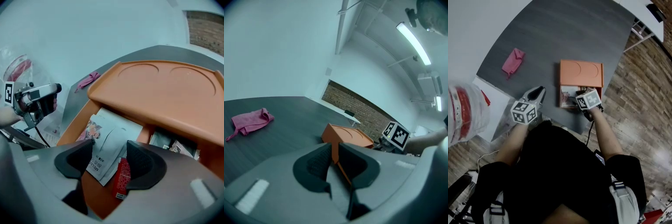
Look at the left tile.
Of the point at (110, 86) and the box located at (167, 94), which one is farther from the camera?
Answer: the point at (110, 86)
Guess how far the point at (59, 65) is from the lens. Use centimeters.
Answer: 38.1 cm
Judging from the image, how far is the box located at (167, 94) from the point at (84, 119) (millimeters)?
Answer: 155 mm
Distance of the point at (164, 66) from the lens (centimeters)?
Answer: 9.6 cm
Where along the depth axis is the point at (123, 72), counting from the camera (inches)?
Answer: 5.3 in
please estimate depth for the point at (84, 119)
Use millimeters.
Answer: 138 mm
